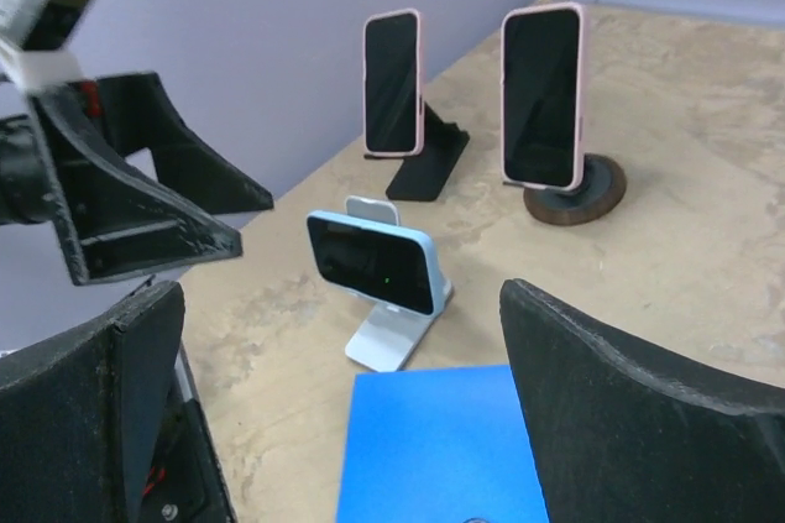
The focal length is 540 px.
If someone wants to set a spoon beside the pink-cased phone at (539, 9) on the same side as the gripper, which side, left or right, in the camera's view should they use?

Left

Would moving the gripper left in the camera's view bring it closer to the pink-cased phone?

No

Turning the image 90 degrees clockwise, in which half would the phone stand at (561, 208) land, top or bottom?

Bottom

